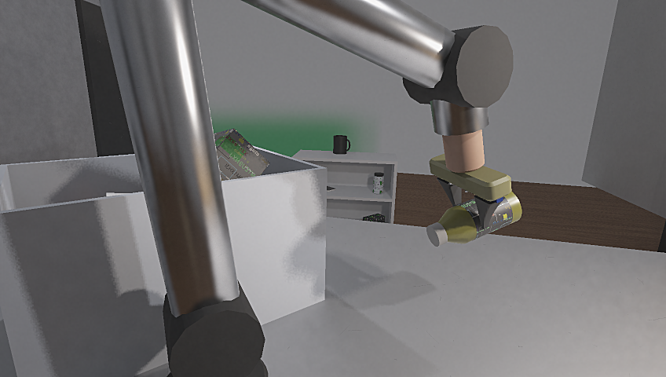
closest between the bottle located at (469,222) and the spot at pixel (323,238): bottle located at (469,222)
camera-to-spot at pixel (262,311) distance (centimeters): 53.6
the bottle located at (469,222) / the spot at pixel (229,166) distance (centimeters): 32.6
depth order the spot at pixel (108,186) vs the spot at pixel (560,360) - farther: spot at pixel (108,186)
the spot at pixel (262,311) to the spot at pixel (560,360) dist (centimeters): 40.3
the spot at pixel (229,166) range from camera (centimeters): 50.2
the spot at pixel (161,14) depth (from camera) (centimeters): 26.5
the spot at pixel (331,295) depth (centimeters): 62.1
